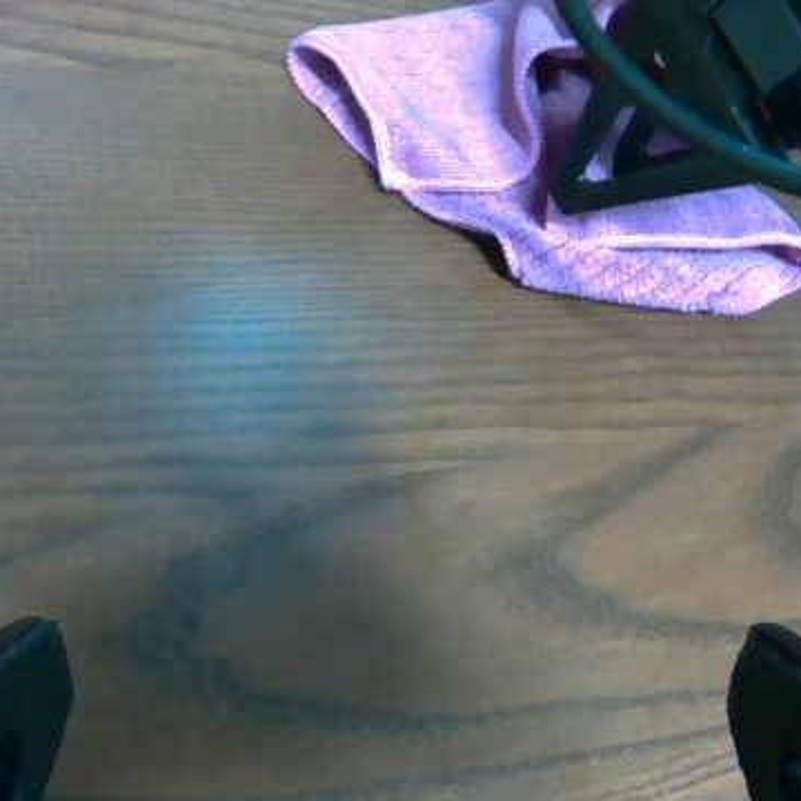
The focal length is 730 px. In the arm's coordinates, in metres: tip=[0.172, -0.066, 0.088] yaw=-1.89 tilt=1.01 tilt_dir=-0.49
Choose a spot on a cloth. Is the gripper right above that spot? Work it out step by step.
Cloth: at (448, 90)
Where the gripper would land: (279, 735)
Offset right in the image ~ 0.046 m
Offset up in the image ~ 0.246 m
Image right, in the arm's axes = (cos(yaw), sin(yaw)) = (cos(-1.89), sin(-1.89)) = (-0.314, -0.949)
Image up, in the arm's axes = (-sin(yaw), cos(yaw)) = (0.949, -0.314)
Move = offset right * image right + offset up * image up = 0.046 * (-0.314, -0.949) + 0.246 * (0.949, -0.314) = (0.219, -0.121) m
Target = tip + move = (0.172, -0.066) + (0.219, -0.121) = (0.391, -0.187) m
Distance to move = sqrt(0.219**2 + (-0.121)**2) = 0.250 m
Lined up (within 0.02 m)? 0.250 >= 0.02, so no
